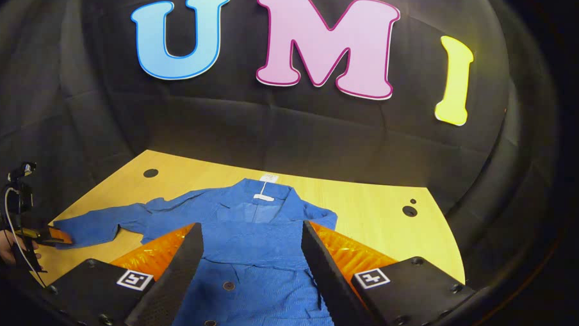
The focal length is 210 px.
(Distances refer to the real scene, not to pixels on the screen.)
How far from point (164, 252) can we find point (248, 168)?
0.62m

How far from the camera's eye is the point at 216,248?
364 millimetres

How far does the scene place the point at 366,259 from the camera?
0.10 metres

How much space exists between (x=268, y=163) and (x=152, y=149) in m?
0.49

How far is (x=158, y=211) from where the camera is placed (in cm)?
43.7

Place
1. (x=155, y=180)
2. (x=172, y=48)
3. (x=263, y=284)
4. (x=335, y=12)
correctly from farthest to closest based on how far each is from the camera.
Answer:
1. (x=155, y=180)
2. (x=172, y=48)
3. (x=335, y=12)
4. (x=263, y=284)

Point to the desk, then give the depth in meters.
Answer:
(368, 211), 0.564 meters

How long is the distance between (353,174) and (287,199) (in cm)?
26.1

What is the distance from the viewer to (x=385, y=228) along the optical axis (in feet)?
1.64

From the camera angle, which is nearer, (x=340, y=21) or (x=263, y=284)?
(x=263, y=284)

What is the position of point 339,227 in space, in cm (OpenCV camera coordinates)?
(13.5, 18.8, 49.8)

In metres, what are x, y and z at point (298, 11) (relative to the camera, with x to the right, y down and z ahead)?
(0.047, -0.411, 0.373)

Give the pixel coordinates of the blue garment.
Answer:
(253,269)

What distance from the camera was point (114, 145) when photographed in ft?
2.14

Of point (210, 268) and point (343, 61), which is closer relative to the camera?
point (210, 268)

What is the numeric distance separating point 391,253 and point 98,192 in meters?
0.86

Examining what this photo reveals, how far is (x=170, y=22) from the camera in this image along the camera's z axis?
381 mm

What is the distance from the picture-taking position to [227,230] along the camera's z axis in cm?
42.4

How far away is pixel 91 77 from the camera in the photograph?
0.43 meters
